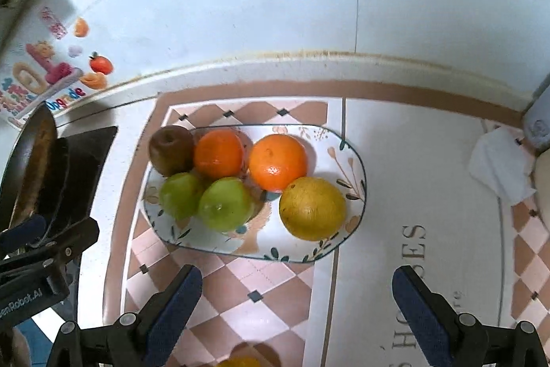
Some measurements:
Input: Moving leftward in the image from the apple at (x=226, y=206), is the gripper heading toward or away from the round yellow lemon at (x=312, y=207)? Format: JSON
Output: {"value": "away from"}
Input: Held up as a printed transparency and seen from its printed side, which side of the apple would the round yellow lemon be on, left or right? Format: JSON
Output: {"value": "right"}
